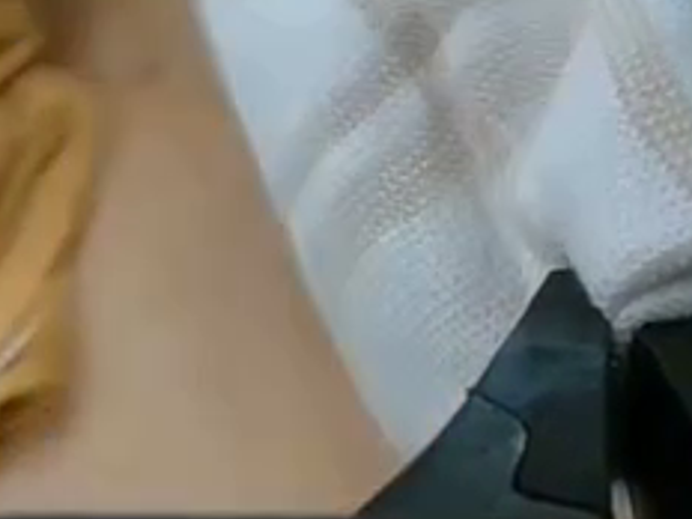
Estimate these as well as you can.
[request] Of the spot at x=159, y=484 and the spot at x=87, y=1, which one is farther from the camera?
[reply] spot at x=87, y=1
[request] How far is the spot at x=302, y=428 from where the picture was taken? Report lengths in m. Digits only.
[reply] 0.387
[request] From where this photo was taken, how far away is the spot at x=526, y=457? Report lengths in m. Digits only.
[reply] 0.065
[request] what is distance of the spot at x=111, y=228 to the camera
Report lengths in m. Digits only.
[reply] 0.484
[request] Say the depth of the spot at x=601, y=326. Report lengths in m. Digits only.
[reply] 0.087
[request] what is distance of the spot at x=64, y=329 to the camera
Report lengths in m. Digits only.
[reply] 0.475
